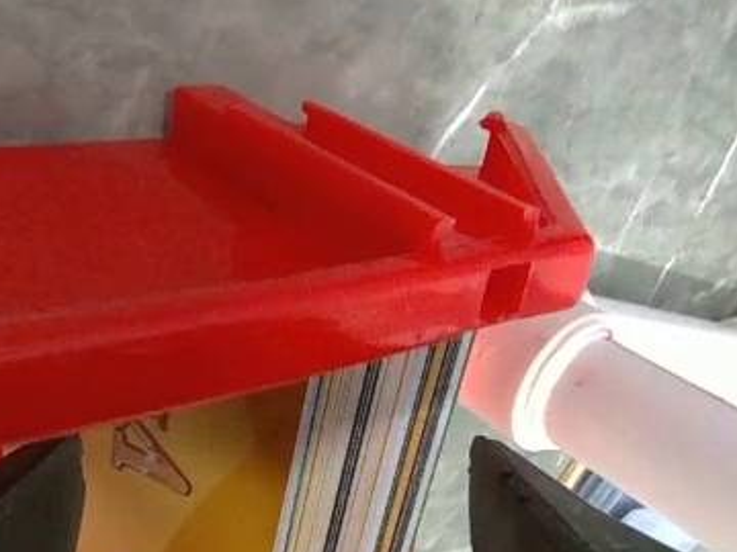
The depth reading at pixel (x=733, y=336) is 30.2 cm.
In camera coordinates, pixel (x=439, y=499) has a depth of 27.3 cm.
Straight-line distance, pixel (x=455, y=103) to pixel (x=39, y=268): 12.2 cm.
